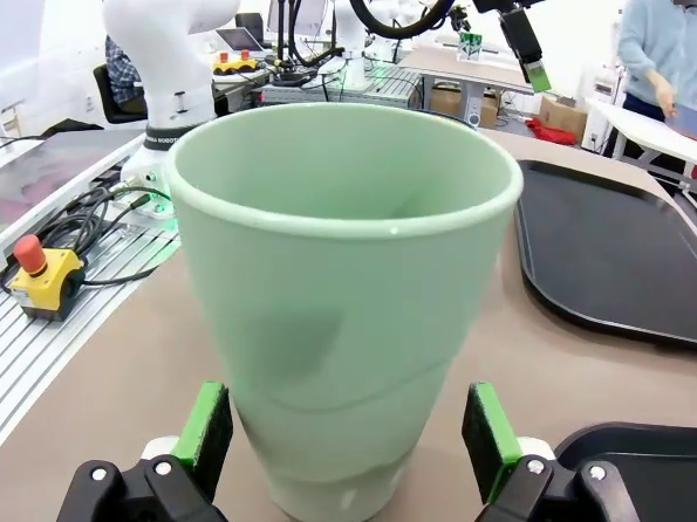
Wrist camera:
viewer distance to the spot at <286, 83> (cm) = 164
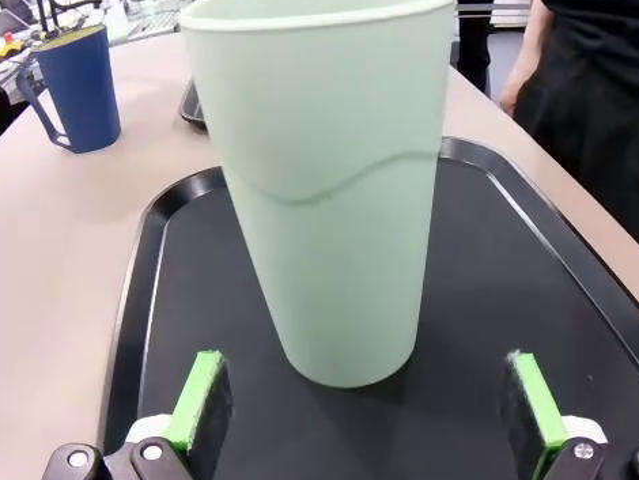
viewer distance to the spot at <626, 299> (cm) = 23
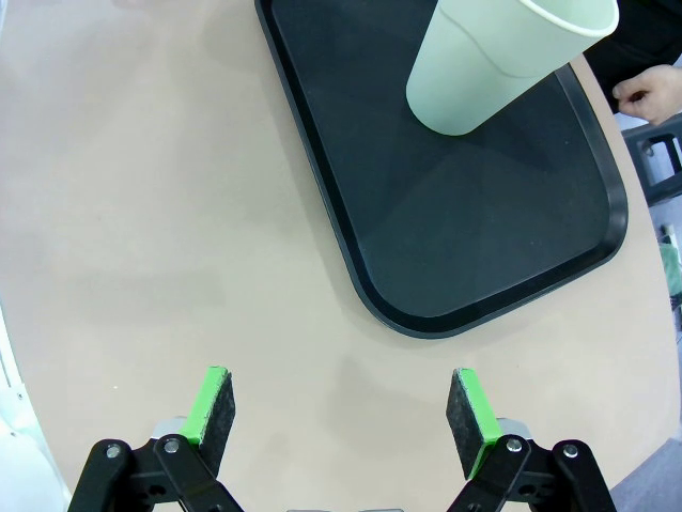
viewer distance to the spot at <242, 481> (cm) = 25
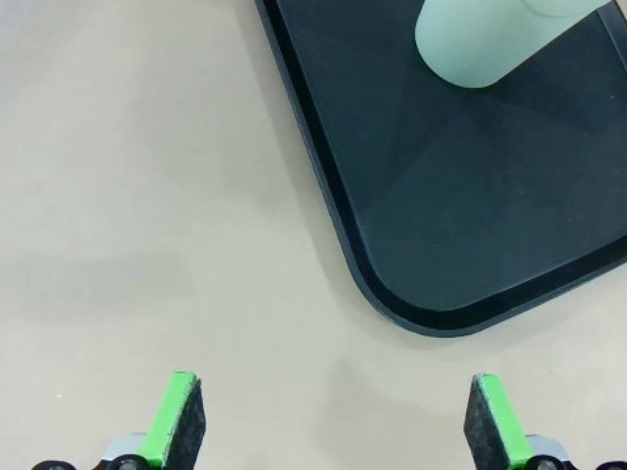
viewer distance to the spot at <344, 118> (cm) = 27
